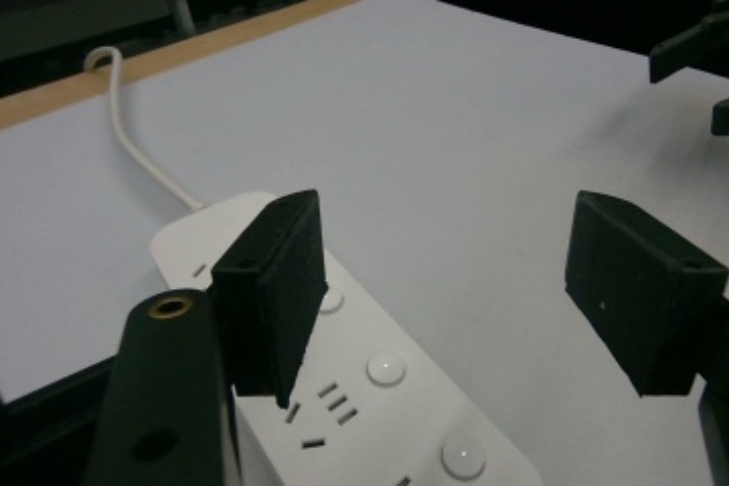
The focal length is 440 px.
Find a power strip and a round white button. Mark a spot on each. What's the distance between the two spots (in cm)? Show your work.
Power strip: at (381, 426), depth ≈ 15.5 cm
Round white button: at (464, 456), depth ≈ 14.8 cm
Offset in the image plane ≈ 3.0 cm
Depth offset = 15.5 − 14.8 = 0.7 cm
Straight-line distance = √(offset in the image plane² + depth offset²) = √(3.0² + 0.7²) = 3.1 cm
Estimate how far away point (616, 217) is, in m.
0.09
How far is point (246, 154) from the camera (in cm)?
31.8
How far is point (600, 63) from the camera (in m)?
0.46
